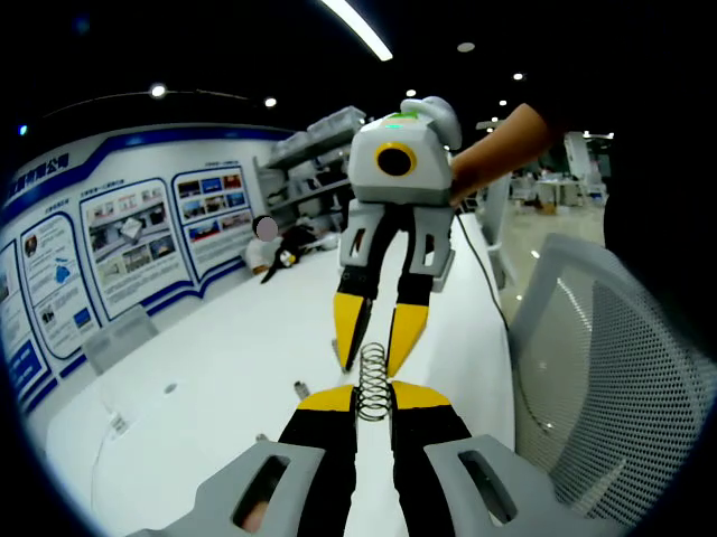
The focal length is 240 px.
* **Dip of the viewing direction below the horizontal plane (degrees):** 15
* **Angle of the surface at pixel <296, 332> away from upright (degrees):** 90
